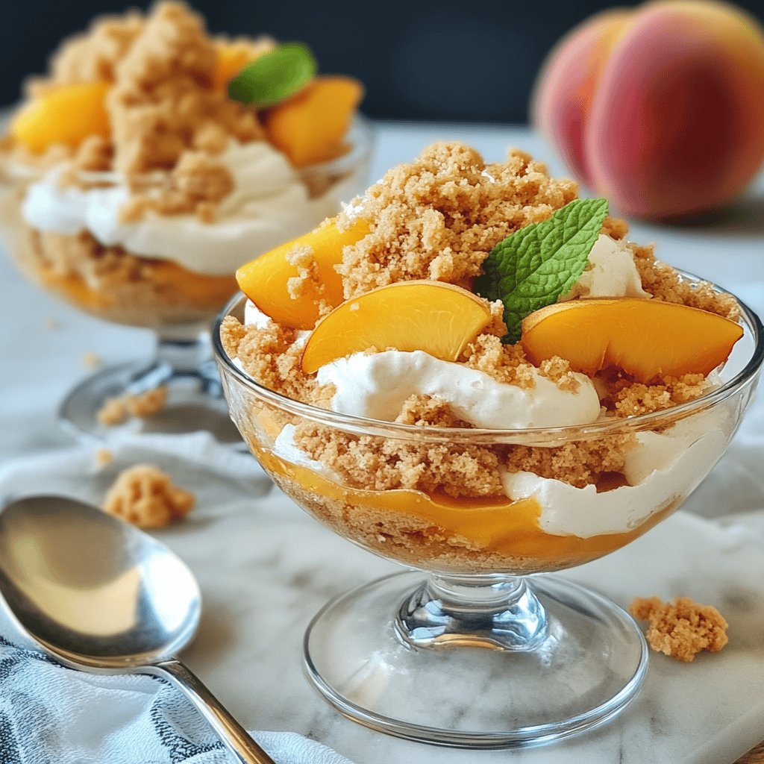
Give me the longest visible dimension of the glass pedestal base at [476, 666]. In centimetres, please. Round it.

Estimated 7 cm.

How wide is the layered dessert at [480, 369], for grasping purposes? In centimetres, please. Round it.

Somewhere near 10 cm.

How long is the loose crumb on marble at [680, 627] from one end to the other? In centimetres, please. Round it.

Best guess, 2 cm.

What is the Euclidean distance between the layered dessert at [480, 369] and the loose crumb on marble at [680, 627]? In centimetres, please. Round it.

Approximately 9 cm.

